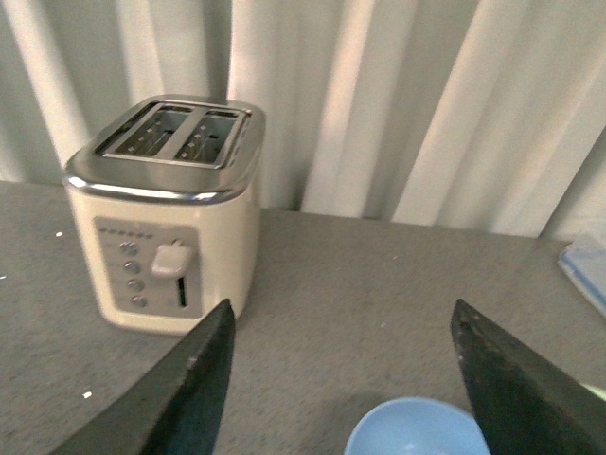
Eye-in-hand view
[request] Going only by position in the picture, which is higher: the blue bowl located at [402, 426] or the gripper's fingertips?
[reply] The gripper's fingertips.
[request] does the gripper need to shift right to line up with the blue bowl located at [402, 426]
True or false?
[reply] True.
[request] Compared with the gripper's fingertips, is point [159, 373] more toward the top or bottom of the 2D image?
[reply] Bottom.
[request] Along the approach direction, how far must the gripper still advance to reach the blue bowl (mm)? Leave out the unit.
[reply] 104
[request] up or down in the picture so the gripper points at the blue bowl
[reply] down
